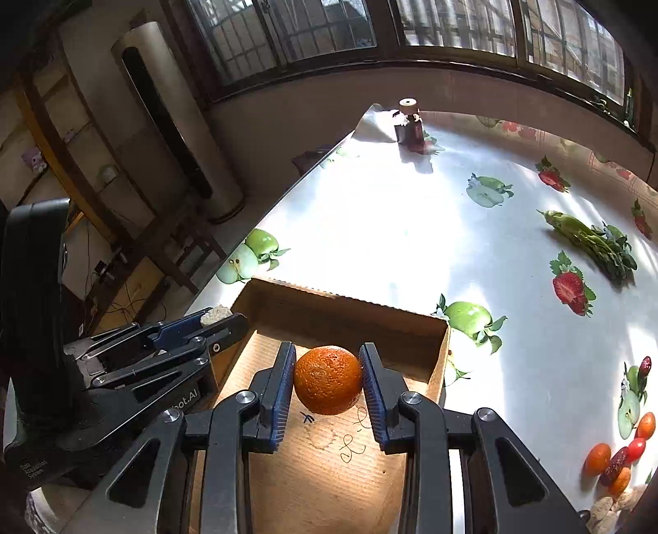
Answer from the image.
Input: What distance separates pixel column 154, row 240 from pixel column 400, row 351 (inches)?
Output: Approx. 51.9 in.
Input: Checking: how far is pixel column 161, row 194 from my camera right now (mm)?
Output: Approx. 1471 mm.
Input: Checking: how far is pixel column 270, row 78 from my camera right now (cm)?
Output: Approx. 110.5 cm.
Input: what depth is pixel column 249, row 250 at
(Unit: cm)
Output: Approx. 31.4 cm.
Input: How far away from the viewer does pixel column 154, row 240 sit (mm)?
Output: Approx. 1080 mm.
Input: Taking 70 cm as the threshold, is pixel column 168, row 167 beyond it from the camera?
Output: Yes.
